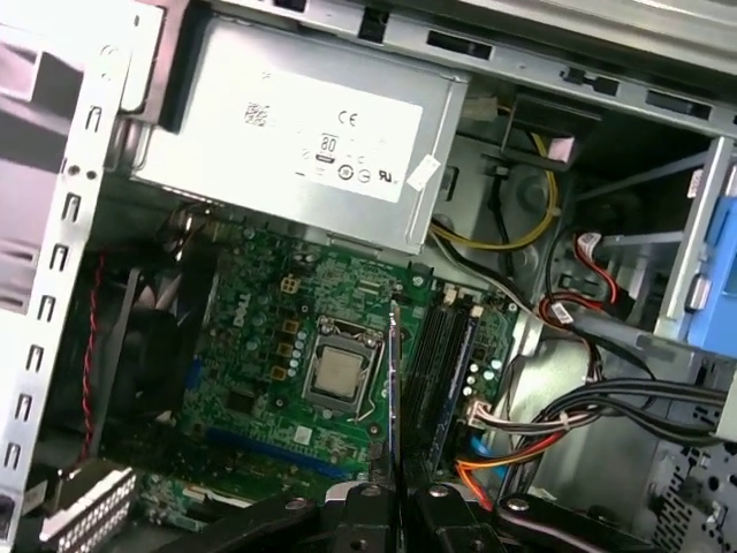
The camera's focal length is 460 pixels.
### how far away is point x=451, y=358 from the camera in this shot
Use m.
0.335 meters

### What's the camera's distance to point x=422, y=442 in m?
0.335 meters

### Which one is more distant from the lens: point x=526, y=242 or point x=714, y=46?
Point x=526, y=242

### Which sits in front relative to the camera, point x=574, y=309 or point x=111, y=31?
Point x=111, y=31

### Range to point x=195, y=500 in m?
0.353 meters

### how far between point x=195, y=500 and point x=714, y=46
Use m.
0.412 meters

